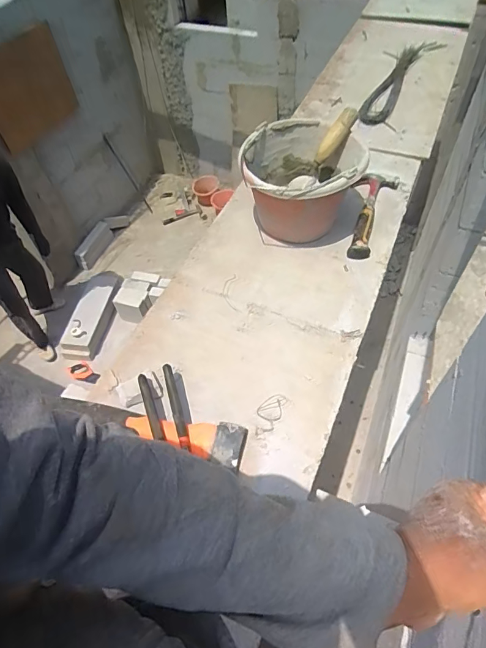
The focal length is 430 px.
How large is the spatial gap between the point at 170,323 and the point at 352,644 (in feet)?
2.002

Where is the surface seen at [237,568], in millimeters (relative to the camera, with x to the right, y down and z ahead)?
(-3, 135, 238)

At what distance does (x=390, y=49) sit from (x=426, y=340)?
111.0 cm

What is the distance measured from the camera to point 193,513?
248 millimetres

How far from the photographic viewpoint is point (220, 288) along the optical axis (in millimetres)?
831

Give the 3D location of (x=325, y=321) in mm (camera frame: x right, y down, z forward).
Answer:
(150, -5, 781)

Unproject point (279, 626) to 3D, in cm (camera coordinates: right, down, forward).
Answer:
(2.1, 17.6, 24.9)

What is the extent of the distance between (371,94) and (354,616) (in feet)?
4.274

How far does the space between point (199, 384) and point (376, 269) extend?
0.408 m

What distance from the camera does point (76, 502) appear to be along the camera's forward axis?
0.236m

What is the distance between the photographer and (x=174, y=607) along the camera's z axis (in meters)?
0.253

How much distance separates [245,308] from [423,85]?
943 millimetres

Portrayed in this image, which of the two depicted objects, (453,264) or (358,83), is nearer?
(358,83)

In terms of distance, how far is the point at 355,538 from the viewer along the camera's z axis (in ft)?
0.819

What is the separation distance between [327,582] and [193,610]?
0.269 feet

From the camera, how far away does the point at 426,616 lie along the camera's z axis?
0.251m

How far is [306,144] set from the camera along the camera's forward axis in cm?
89.9

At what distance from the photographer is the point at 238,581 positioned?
0.242m

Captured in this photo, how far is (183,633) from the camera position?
0.806ft

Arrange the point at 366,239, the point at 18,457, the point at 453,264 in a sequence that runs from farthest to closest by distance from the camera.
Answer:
1. the point at 453,264
2. the point at 366,239
3. the point at 18,457

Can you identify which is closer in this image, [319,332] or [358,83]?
[319,332]

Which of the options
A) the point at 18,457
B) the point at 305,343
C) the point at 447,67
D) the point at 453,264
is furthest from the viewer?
the point at 453,264

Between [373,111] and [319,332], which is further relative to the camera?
[373,111]
